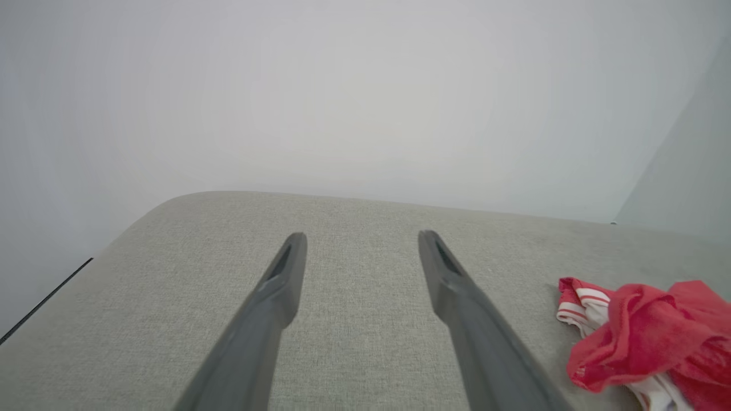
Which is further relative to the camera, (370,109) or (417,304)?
(370,109)

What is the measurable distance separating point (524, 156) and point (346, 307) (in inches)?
22.59

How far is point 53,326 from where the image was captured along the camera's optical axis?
0.758 ft

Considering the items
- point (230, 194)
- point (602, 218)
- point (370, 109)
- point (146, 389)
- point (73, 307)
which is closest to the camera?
point (146, 389)

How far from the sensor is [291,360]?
21.7cm

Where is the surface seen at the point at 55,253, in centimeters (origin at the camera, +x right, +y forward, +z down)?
(-77.2, 67.1, 14.5)

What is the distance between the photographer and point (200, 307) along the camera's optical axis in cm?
25.5

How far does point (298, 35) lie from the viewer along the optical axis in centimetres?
50.0

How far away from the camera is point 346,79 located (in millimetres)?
540

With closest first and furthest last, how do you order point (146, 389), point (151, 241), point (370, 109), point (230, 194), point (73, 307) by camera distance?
point (146, 389) < point (73, 307) < point (151, 241) < point (230, 194) < point (370, 109)

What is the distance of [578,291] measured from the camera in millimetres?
276

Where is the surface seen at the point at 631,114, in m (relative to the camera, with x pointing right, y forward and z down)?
(0.603, 0.603, -0.183)

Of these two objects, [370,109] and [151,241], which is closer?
[151,241]

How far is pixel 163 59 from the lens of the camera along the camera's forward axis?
0.515 meters

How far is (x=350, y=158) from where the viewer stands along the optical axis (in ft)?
2.026

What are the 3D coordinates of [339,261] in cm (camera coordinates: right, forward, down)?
(-2.6, 32.0, 7.4)

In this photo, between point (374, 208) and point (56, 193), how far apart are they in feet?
2.544

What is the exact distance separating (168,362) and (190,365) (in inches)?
0.70

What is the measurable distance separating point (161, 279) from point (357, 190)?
42.9 cm

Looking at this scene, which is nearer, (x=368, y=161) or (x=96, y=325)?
(x=96, y=325)

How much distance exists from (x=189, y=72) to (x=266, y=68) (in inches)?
5.90

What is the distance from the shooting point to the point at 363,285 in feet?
0.950

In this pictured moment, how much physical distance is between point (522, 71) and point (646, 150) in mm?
406
